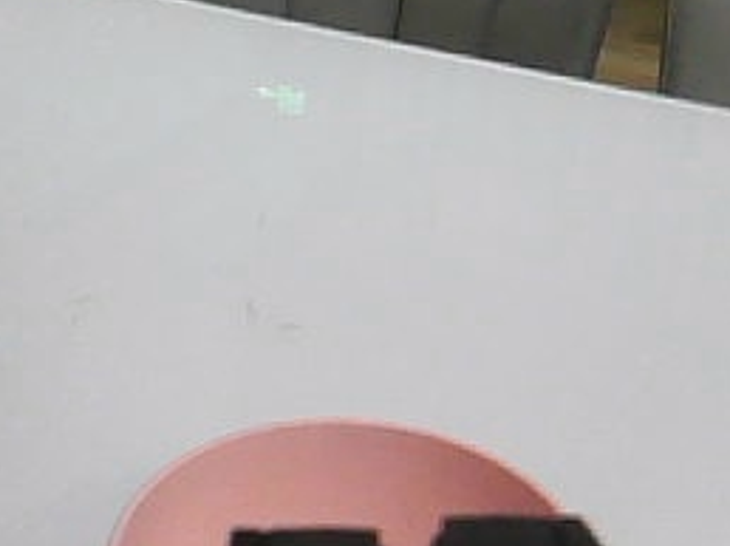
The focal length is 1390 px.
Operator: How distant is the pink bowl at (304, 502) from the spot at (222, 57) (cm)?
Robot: 52
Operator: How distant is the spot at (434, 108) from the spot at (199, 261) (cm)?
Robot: 25
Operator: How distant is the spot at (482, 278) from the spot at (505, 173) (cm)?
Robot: 13
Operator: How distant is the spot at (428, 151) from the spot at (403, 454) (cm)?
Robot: 38
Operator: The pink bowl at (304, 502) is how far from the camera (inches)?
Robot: 18
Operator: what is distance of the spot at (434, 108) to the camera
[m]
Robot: 0.86
